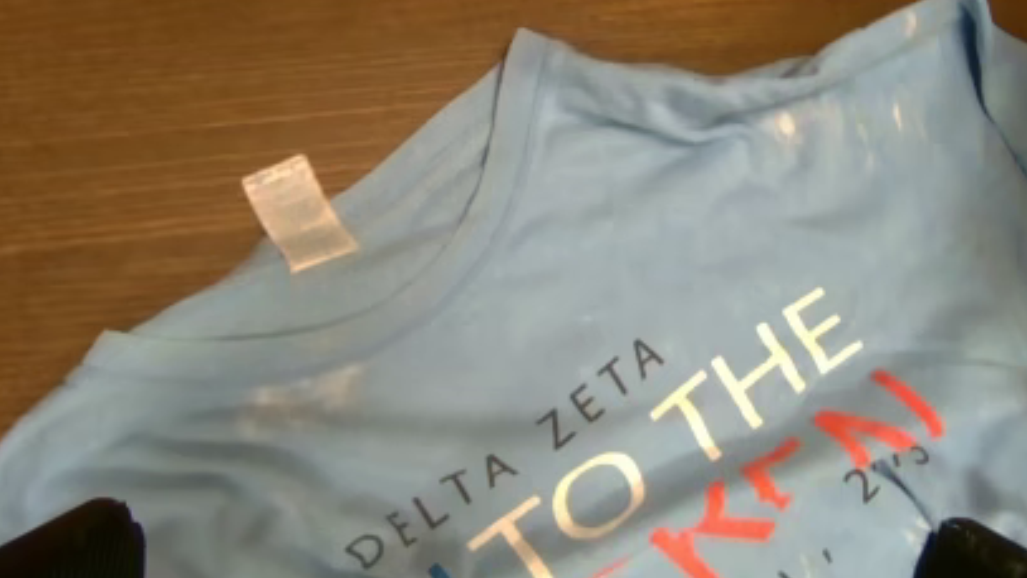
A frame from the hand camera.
the small white rectangular label real width - 2.5 cm
sensor-to-small white rectangular label distance - 32.5 cm
the small white rectangular label max extent - 4.4 cm
